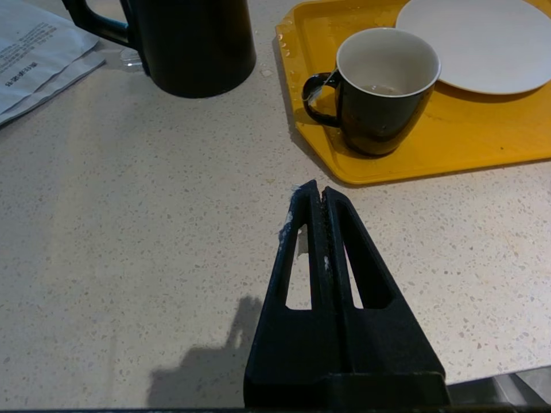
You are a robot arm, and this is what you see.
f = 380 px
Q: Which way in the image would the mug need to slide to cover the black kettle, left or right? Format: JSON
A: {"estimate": "left"}
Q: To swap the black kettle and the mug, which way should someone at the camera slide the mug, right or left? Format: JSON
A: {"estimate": "left"}
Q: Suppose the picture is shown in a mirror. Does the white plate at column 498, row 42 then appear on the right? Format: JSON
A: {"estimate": "no"}
